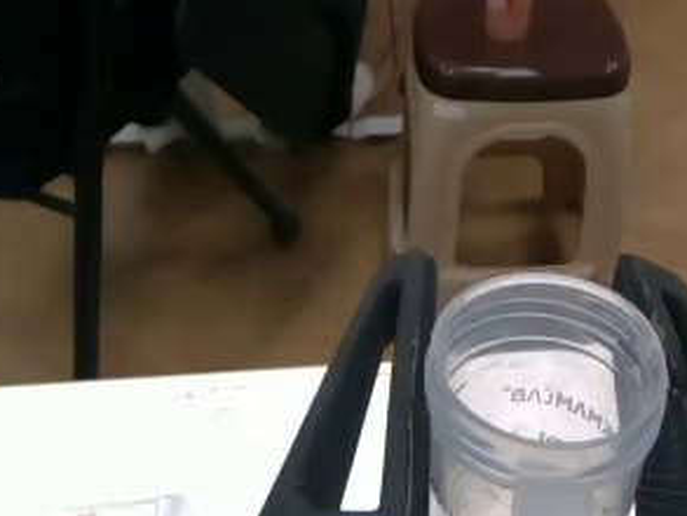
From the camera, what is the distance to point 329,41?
1.175m

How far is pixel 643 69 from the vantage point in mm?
1793

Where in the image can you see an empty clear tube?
[540,437]

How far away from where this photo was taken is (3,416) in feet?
1.077

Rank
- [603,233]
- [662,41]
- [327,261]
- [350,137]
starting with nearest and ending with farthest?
[603,233]
[327,261]
[350,137]
[662,41]

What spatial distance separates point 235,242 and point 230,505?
118.7cm

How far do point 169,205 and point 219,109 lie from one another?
0.902ft

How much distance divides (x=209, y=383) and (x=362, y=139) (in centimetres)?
137.3

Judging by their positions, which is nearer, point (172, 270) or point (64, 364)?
point (64, 364)

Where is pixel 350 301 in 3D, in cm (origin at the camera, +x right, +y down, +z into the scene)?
(1.7, 7.5, 132.1)

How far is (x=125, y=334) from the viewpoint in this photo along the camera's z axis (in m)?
1.321

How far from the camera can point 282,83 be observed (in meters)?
1.079

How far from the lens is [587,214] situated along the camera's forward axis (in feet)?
3.516

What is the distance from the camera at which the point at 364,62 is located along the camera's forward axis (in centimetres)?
189.4

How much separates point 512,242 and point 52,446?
3.808ft

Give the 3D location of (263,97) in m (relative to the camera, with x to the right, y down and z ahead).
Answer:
(-0.099, -0.210, 1.054)

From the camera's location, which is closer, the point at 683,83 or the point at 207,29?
the point at 207,29

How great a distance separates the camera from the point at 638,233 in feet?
4.571
